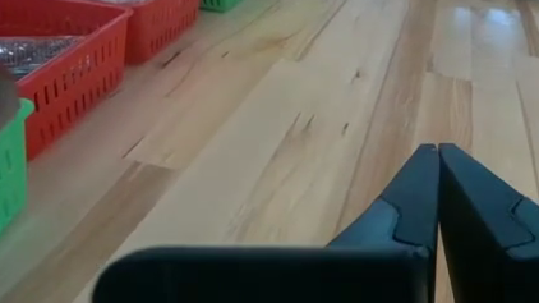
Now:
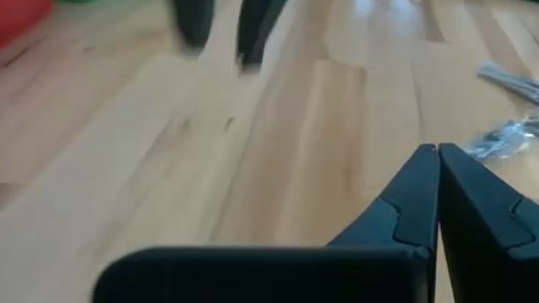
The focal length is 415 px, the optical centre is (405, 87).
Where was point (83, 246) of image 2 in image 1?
[227, 230]
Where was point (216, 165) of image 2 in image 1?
[335, 168]
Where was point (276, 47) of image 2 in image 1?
[383, 58]
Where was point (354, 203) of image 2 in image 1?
hidden
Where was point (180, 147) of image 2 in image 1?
[303, 148]
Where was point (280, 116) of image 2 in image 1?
[391, 125]
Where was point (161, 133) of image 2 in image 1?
[287, 134]
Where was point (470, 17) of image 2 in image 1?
out of view
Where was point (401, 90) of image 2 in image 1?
[507, 106]
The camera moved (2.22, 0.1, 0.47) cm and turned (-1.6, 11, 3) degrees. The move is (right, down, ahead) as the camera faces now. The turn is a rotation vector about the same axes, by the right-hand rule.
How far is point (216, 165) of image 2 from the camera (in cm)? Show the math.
Match in image 1: (335, 168)
Lens distortion: small
Corrected for the turn = (335, 168) rotated by (1.6, -11, -3) degrees = (254, 166)
Parallax in x = 254 - 216 = 38 px
Pixels from centre = 254 - 405 = -151 px
Depth = (focal length * move right - pixels from centre * move ahead) / parallax = (415 * 2.22 - (-151) * 0.47) / 38 = (921.3 - (-70.97)) / 38 = 992.27 / 38 = 26.1 cm
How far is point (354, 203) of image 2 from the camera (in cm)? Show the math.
Match in image 1: hidden, so can't triangulate
Depth by eye ~ 24.9 cm
